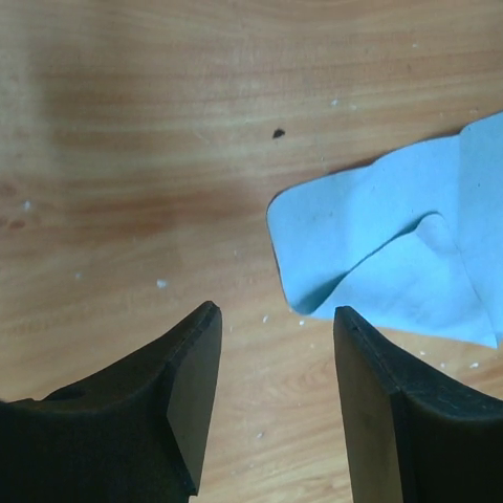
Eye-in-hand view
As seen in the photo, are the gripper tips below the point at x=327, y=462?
No.
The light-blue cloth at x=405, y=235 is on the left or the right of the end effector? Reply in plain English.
The answer is right.
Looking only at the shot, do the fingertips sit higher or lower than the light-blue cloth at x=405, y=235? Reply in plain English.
The fingertips are lower in the shot.
